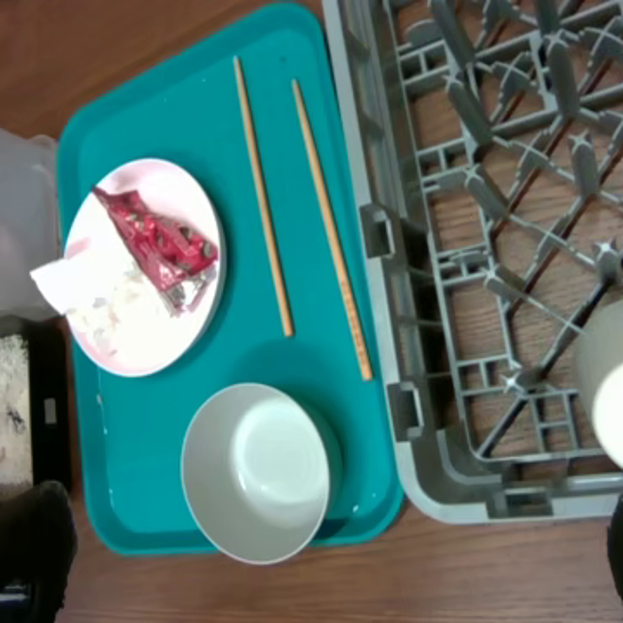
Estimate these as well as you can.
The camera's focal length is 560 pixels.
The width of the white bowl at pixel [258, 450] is 12 cm.
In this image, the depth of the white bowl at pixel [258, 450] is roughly 43 cm.
